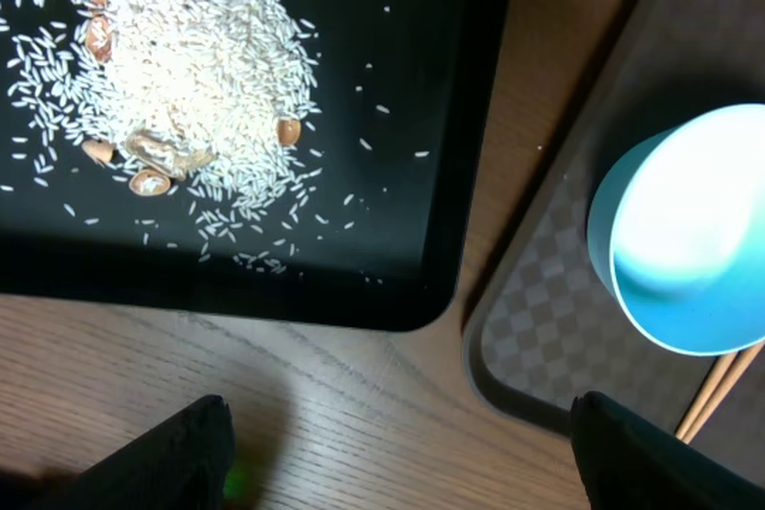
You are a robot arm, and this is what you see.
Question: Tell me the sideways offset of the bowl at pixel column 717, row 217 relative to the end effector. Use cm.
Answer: It's 18.1 centimetres right.

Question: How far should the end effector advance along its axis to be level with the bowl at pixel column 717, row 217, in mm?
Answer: I'd say 171 millimetres.

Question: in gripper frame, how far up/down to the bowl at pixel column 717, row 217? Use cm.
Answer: Go 2.2 centimetres down.

